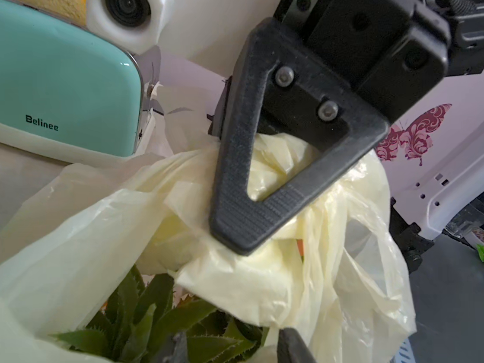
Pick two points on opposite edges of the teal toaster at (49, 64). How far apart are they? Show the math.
Real size ≈ 18.6 cm
Edges: (22, 148), (64, 19)
Apparent size = √((64 − 22)² + (148 − 19)²) = 136 px
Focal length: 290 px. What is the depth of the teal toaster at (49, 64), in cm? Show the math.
Depth = focal length × real size ÷ apparent size = 290 × 18.6 ÷ 136 = 39.7 cm
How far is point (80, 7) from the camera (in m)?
0.385
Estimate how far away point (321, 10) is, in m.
0.117
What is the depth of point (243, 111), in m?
0.101
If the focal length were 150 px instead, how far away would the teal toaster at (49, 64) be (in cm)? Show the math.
Depth = focal length × real size ÷ apparent size = 150 × 18.6 ÷ 136 = 20.5 cm
